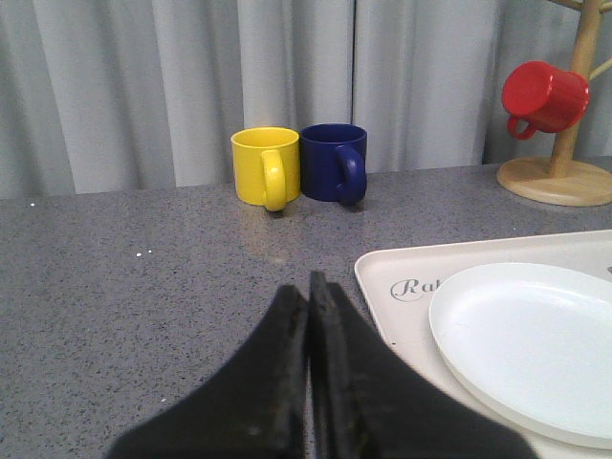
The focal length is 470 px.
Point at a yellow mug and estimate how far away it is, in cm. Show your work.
Location: (266, 152)
Edges: (233, 170), (299, 168)
Span in the image = sqrt((299 - 233)^2 + (170 - 168)^2) = 66 px
Real span ≈ 8.6 cm
Depth = focal length * real span / span in the image = 470 * 8.6 / 66 = 61.2 cm
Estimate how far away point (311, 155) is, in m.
0.59
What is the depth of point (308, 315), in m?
0.11
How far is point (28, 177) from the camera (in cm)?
68.0
